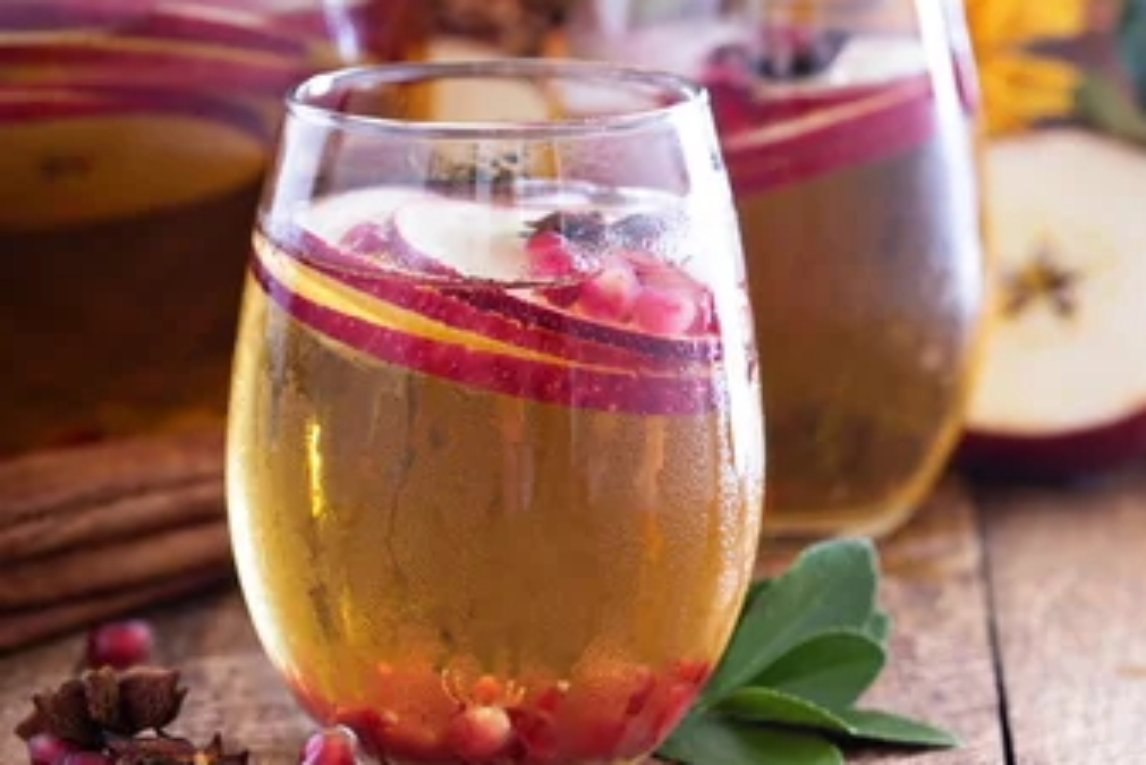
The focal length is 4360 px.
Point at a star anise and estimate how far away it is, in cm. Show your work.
Position in the image: (107, 705)
Edge pixels: (18, 725), (181, 691)
Span in the image = √((181 − 18)² + (725 − 691)²) = 167 px
Physical span ≈ 2.8 cm
Depth = focal length × physical span ÷ span in the image = 4360 × 2.8 ÷ 167 = 73.1 cm
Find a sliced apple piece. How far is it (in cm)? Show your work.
Position in the image: (1096, 304)
Edge pixels: (1066, 474), (1123, 144)
Span in the image = √((1123 − 1066)² + (474 − 144)²) = 335 px
Physical span ≈ 6.9 cm
Depth = focal length × physical span ÷ span in the image = 4360 × 6.9 ÷ 335 = 89.8 cm
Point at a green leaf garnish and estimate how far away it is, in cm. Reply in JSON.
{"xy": [800, 678], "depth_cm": 74.5}
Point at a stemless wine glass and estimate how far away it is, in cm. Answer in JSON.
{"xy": [494, 416], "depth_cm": 67.6}
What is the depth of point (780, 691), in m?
0.74
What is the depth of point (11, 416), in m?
0.81
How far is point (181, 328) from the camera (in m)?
0.82
